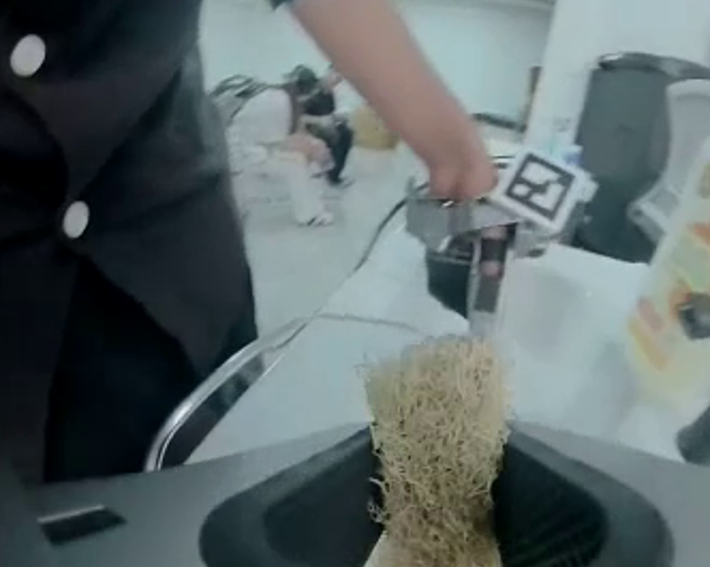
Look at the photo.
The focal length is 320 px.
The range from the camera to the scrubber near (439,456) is 8.0 centimeters.
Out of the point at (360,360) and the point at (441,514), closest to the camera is the point at (441,514).
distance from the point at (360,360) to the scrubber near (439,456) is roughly 19.6 centimeters
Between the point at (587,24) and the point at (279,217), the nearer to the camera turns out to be the point at (587,24).
